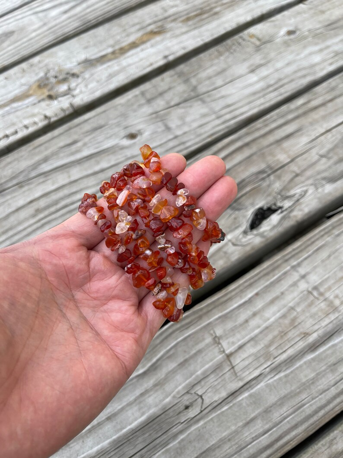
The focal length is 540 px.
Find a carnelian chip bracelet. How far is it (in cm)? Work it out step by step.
Pixel: (155, 222)
Edges: (122, 168), (189, 302)
Span in pixels = √((189 − 122)² + (302 − 168)²) = 150 px
Physical span ≈ 8.3 cm
Distance = focal length × physical span / span in pixels = 540 × 8.3 / 150 = 29.9 cm
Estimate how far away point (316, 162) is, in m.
0.357
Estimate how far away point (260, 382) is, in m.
0.309
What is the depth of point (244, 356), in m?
0.314
